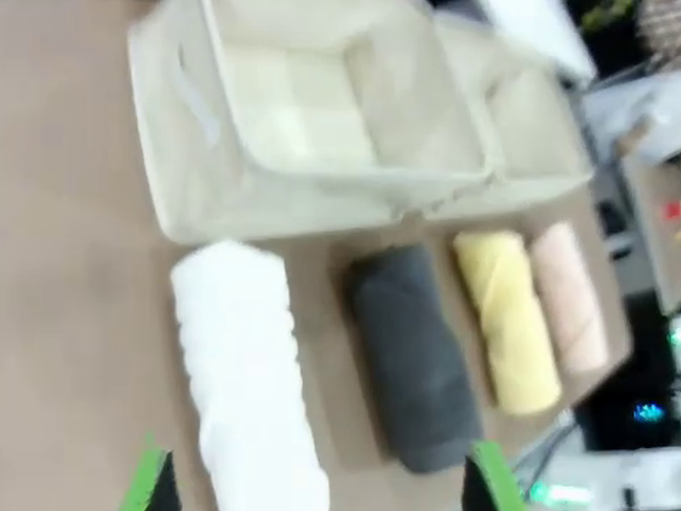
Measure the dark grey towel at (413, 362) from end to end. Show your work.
True span ~ 20.2 cm
Opposite edges: (383, 251), (443, 468)
Span in the image = sqrt((443 - 383)**2 + (468 - 251)**2) = 225 px
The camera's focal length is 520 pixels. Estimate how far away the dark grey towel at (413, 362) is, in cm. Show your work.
Distance = focal length * true span / span in the image = 520 * 20.2 / 225 = 46.7 cm
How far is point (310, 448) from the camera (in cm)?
35.9
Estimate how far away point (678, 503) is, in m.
0.674
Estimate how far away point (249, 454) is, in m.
0.332
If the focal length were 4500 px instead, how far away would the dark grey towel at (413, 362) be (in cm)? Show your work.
Distance = focal length * true span / span in the image = 4500 * 20.2 / 225 = 404.0 cm
